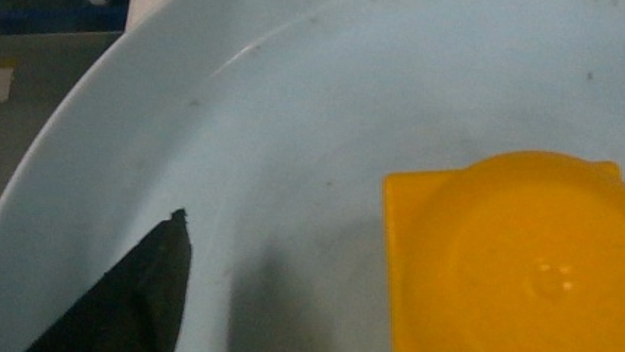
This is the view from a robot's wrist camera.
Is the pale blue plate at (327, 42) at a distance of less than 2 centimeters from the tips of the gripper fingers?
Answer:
no
